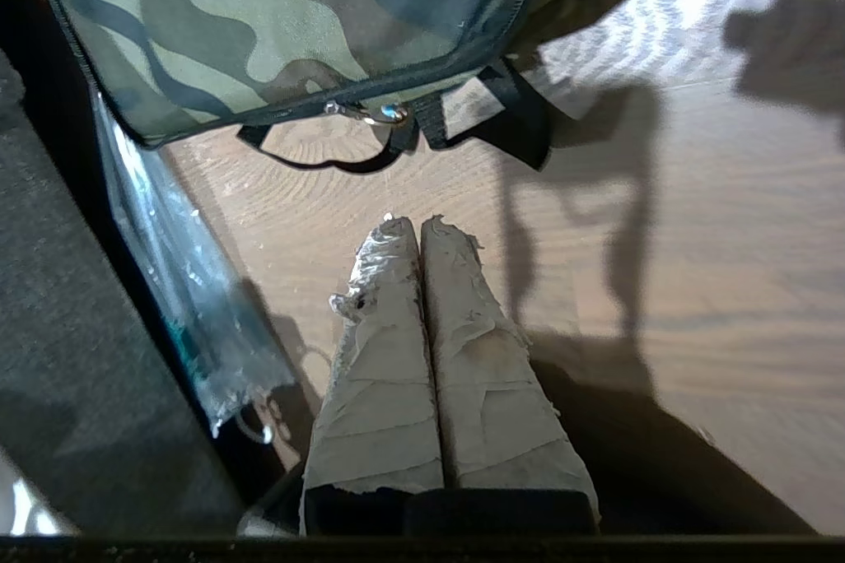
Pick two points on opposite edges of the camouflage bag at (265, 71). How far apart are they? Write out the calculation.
Actual span ≈ 29.9 cm
Endpoints: (88, 71), (514, 71)
Apparent span = 514 - 88 = 426 px
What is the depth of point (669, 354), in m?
0.433
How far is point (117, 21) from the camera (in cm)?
33.3
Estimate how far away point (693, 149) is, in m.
0.349
